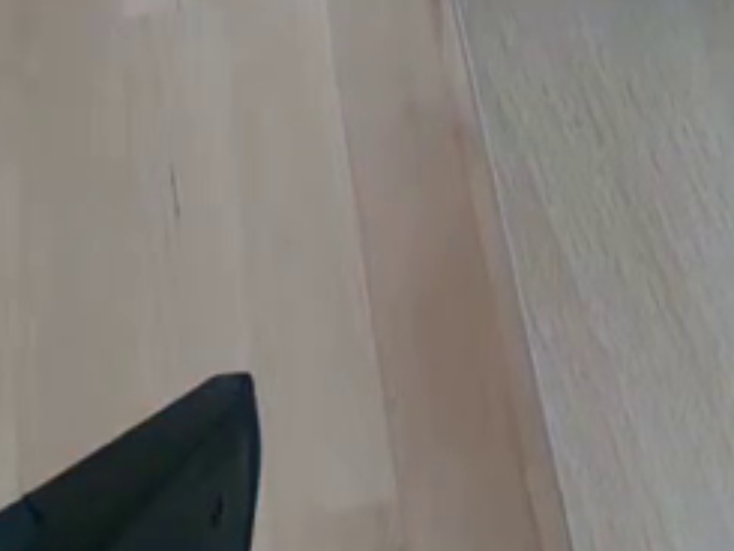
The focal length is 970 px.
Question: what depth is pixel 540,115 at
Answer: 23.8 cm.

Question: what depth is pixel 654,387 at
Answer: 20.8 cm.

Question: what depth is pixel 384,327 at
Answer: 37.7 cm.

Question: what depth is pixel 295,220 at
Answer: 40.0 cm.

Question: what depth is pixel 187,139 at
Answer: 42.1 cm.

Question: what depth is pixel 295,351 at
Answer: 37.7 cm.

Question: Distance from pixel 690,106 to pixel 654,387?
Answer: 7.4 cm.

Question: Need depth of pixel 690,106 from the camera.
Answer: 23.6 cm.

